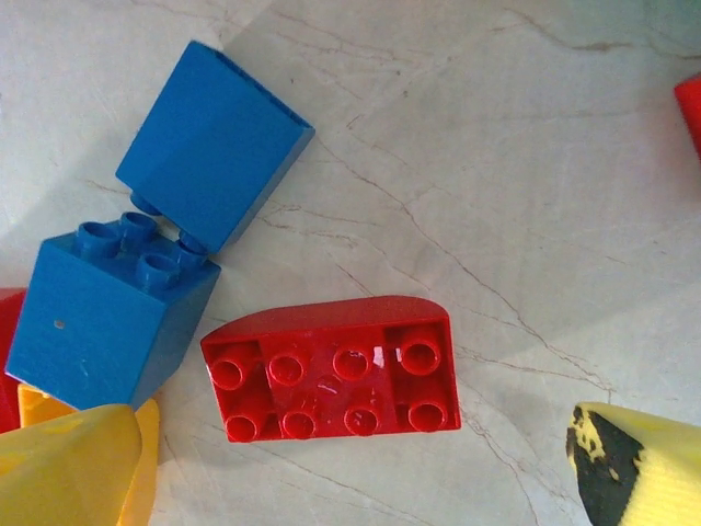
forward fingertip travel left to the blue lego at [217, 141]:
33 millimeters
jaw alignment to the blue lego at [217, 141]:
31 millimeters to the left, then 54 millimeters up
